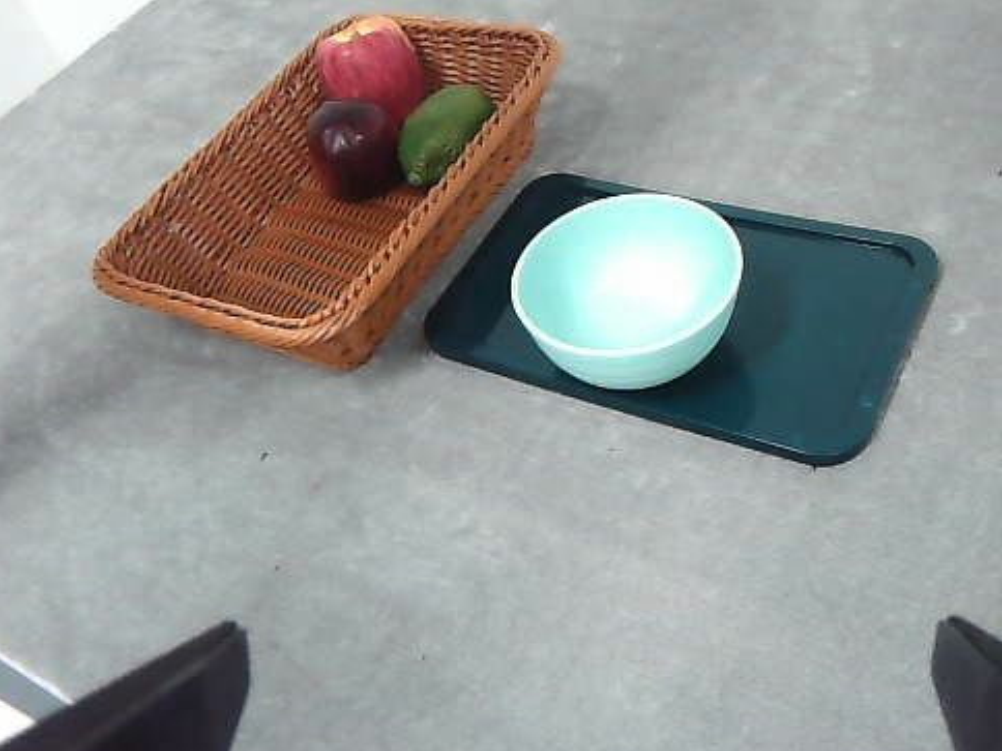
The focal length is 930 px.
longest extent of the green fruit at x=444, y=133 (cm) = 7.5
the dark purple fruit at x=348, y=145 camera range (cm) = 59.2
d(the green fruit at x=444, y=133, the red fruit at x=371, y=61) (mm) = 87
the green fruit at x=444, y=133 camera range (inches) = 23.0
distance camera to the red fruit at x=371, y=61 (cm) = 62.1
